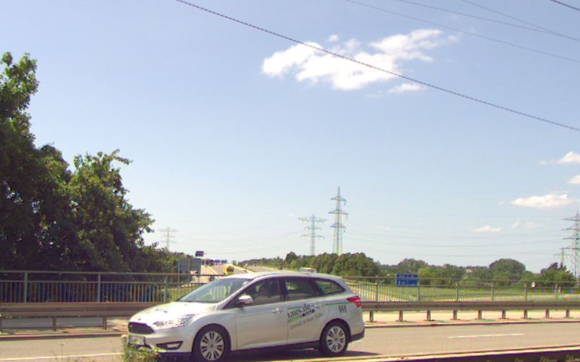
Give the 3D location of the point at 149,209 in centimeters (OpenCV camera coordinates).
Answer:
(-575, 107, 2856)

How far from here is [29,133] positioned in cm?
2381

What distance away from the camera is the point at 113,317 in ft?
61.3

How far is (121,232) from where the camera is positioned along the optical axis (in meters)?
24.6

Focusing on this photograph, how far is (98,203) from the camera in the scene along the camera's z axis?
23.5 m

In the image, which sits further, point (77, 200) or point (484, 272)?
point (484, 272)

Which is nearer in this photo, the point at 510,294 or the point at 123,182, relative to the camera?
the point at 123,182

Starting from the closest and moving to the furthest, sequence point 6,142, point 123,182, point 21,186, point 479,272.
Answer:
point 6,142 → point 21,186 → point 123,182 → point 479,272

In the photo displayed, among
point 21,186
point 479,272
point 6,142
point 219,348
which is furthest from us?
point 479,272

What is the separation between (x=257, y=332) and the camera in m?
11.6

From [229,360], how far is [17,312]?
7.60 meters

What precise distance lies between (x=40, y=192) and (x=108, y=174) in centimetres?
256

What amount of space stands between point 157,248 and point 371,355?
17.7 metres

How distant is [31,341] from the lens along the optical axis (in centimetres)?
1357

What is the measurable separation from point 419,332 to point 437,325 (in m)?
3.32

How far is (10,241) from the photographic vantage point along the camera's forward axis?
74.6 ft

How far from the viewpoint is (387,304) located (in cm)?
1372

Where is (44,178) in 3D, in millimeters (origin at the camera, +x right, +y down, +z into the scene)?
(-8469, -154, 23691)

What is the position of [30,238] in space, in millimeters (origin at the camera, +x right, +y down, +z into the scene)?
(-9143, 1869, 23873)

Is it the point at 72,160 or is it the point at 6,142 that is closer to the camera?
the point at 6,142

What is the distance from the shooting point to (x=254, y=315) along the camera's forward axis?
37.9 ft

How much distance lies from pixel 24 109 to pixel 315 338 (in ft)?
49.8

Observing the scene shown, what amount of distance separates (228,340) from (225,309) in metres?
0.51
